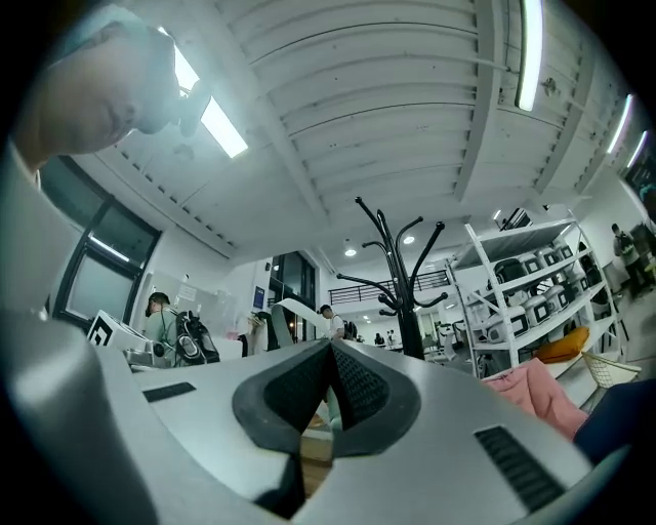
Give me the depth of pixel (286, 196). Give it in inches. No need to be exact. Estimated at 71 in.
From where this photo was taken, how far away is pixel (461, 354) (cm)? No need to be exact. Approximately 343 cm.
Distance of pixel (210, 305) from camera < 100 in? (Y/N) Y
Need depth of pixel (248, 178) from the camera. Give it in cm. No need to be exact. I'd say 152 cm.
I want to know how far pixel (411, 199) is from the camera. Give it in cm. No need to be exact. 190 cm or so.
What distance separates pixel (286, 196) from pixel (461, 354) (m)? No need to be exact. It comes to 5.97 m.
